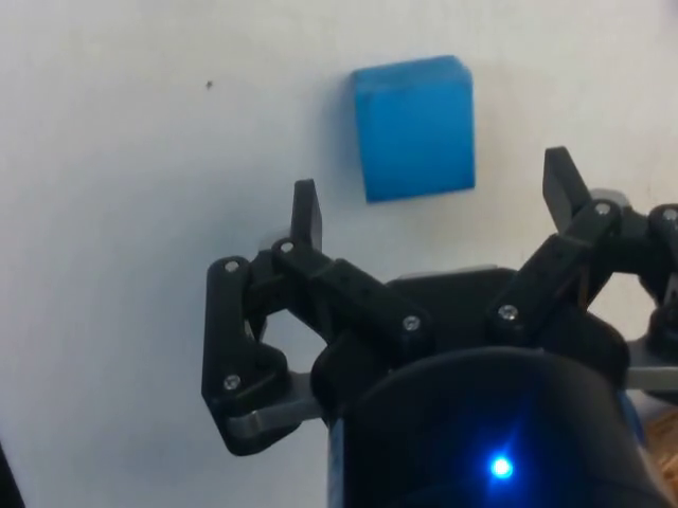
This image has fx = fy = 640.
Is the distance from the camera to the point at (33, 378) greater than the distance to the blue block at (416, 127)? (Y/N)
Y
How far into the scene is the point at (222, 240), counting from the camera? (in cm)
About 35 centimetres
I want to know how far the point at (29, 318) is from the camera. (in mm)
About 375 millimetres
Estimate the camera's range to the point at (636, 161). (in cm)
About 33 centimetres
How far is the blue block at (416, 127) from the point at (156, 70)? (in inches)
About 5 inches
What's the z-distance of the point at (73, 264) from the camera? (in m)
About 0.36 metres
